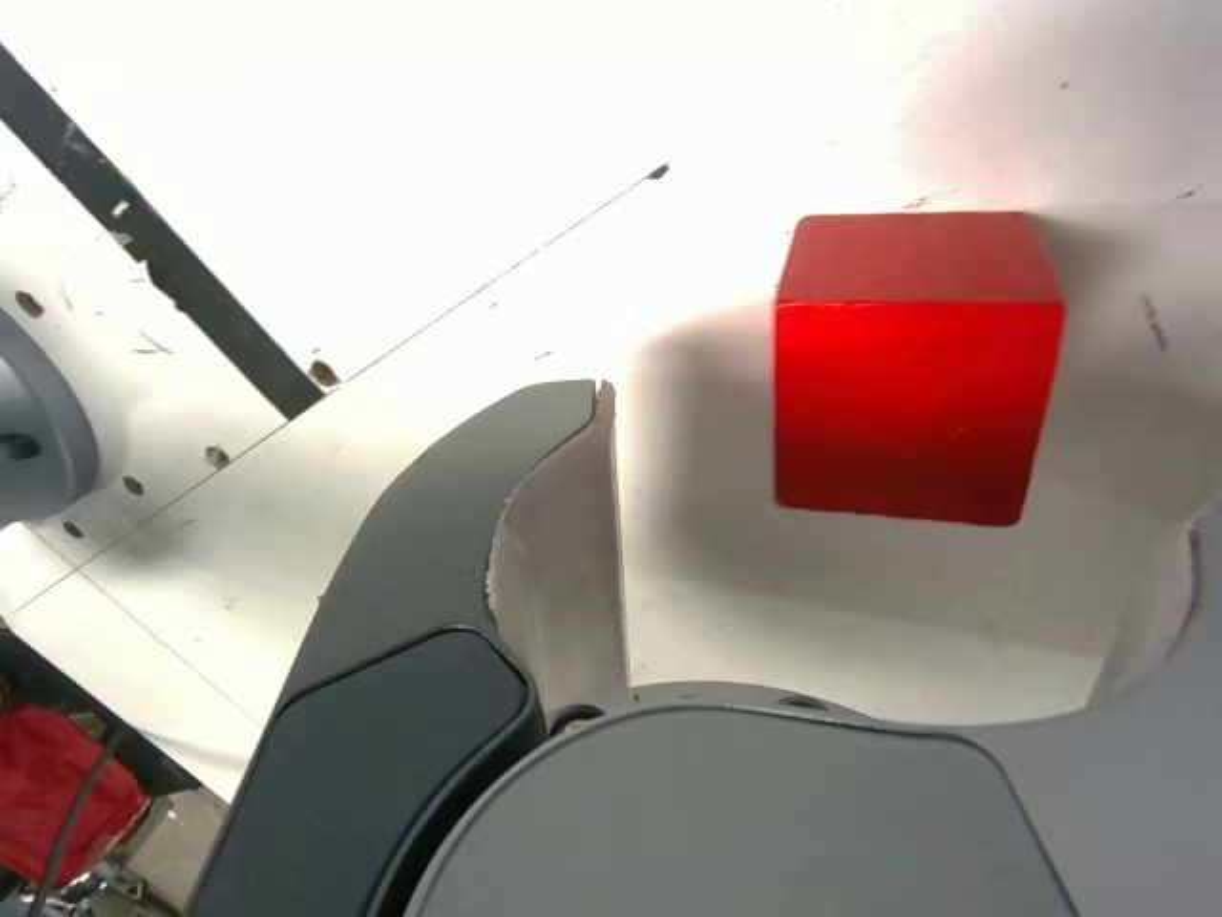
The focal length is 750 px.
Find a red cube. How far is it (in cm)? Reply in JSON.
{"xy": [917, 362], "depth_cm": 10.3}
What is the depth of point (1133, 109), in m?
0.118
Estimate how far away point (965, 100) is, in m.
0.124
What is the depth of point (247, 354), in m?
0.210
